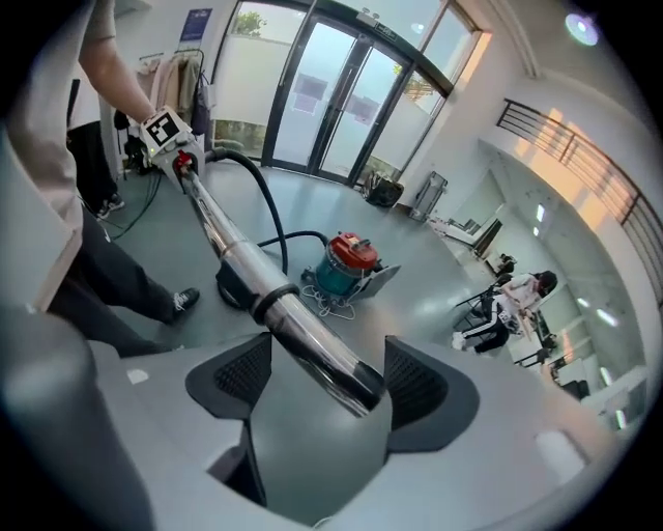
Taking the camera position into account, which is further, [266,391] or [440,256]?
[440,256]

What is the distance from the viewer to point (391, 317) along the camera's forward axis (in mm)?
1216

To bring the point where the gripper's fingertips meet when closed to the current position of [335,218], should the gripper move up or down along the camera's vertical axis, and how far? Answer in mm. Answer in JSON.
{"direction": "up", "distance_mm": 566}

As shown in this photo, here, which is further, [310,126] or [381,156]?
[381,156]

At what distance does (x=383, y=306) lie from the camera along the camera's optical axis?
127.2 cm

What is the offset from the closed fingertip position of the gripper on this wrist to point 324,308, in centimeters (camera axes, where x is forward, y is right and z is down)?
(94.5, -0.6, 28.8)

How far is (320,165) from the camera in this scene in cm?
254.8

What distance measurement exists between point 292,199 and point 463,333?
2.45 metres

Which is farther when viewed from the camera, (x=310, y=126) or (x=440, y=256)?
(x=440, y=256)

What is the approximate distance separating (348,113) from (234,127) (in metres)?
1.76

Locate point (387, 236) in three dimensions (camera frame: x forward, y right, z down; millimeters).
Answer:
(2165, 879, -313)

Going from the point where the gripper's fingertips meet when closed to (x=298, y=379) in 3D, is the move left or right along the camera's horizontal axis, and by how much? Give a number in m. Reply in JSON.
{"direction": "left", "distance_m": 0.142}

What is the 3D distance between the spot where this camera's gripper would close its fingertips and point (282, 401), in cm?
86.6

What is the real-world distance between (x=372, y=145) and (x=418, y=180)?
126.2 centimetres

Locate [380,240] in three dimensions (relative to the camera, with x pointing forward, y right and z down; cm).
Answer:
(202.0, 71.7, -24.8)

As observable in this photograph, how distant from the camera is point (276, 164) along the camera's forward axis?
234.2cm

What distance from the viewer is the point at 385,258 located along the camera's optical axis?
5.831 feet

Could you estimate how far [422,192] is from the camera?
3012 mm

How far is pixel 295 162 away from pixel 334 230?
1602 millimetres

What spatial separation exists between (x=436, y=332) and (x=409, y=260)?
970mm

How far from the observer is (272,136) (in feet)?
6.54

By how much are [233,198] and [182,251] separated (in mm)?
840

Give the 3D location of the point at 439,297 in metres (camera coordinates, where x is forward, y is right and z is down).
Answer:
(1.695, 1.413, 0.479)

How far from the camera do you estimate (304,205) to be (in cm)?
189.7

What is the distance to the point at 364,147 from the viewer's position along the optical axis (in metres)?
2.42

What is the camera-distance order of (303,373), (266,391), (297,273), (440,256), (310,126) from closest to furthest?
(266,391), (303,373), (297,273), (310,126), (440,256)

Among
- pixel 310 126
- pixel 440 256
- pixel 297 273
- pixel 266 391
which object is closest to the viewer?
pixel 266 391
